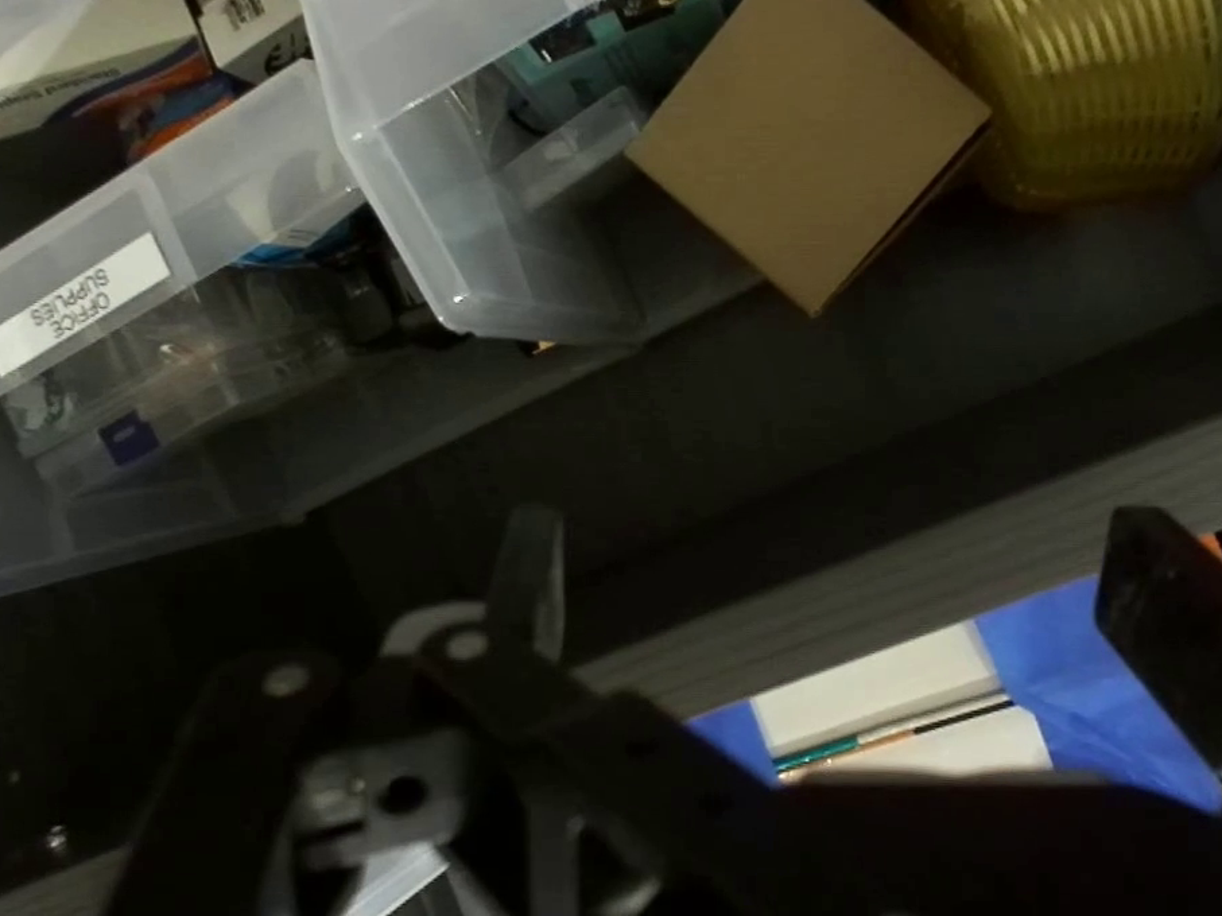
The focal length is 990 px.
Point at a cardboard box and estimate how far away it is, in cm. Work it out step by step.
Position in the image: (814, 129)
Endpoints: (718, 234), (896, 28)
Span in the image = sqrt((896 - 718)^2 + (234 - 28)^2) = 272 px
Real span: about 9.9 cm
Depth = focal length * real span / span in the image = 990 * 9.9 / 272 = 36.0 cm
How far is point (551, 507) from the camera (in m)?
0.670
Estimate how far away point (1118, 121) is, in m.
0.345
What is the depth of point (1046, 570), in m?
0.243
